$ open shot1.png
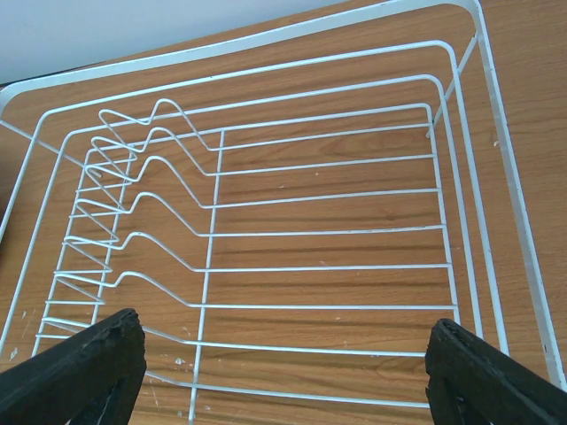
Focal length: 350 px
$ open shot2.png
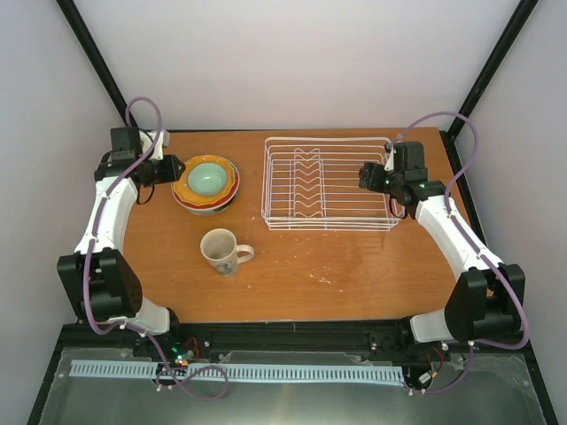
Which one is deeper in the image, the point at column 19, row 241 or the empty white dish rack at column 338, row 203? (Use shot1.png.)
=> The point at column 19, row 241.
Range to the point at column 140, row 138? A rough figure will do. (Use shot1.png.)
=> 41 cm.
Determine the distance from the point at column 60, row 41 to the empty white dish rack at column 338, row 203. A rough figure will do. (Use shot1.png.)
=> 46 cm.
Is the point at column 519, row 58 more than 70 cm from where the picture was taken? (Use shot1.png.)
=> No.
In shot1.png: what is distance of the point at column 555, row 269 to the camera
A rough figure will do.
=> 25 cm.
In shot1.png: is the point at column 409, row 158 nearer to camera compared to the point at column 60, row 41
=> Yes.
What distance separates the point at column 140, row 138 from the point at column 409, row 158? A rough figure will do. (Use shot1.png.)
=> 30 cm.
